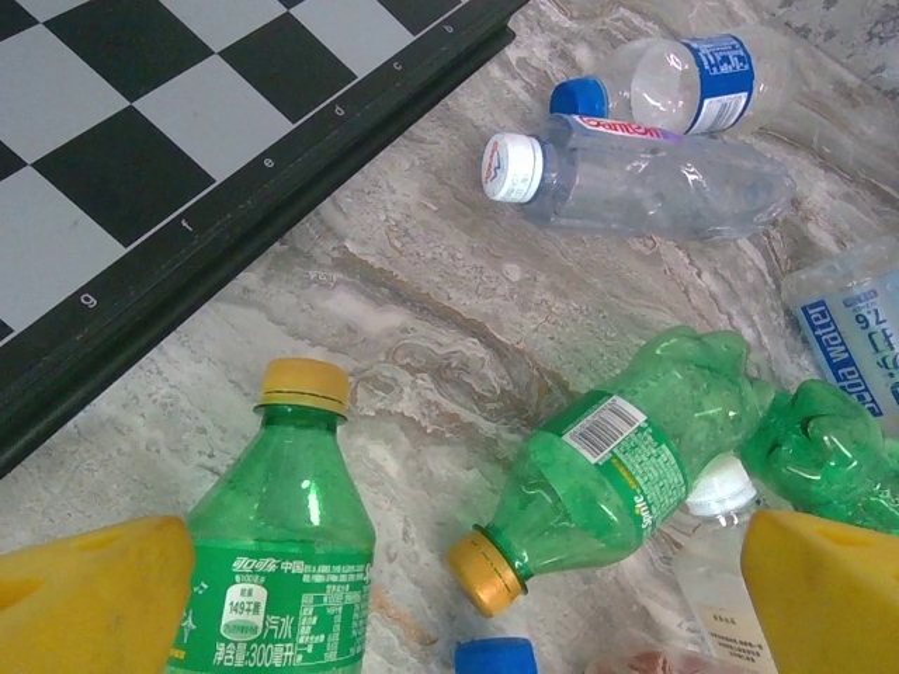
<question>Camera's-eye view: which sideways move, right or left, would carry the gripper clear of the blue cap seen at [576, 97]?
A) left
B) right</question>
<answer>A</answer>
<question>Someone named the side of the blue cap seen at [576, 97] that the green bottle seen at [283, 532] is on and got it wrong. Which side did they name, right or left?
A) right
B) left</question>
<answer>A</answer>
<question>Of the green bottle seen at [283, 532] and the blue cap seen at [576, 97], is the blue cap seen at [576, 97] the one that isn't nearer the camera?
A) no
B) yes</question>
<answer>B</answer>
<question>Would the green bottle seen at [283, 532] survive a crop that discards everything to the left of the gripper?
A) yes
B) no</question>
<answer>B</answer>
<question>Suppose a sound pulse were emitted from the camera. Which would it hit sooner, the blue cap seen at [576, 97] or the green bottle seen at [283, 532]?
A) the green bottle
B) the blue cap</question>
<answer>A</answer>
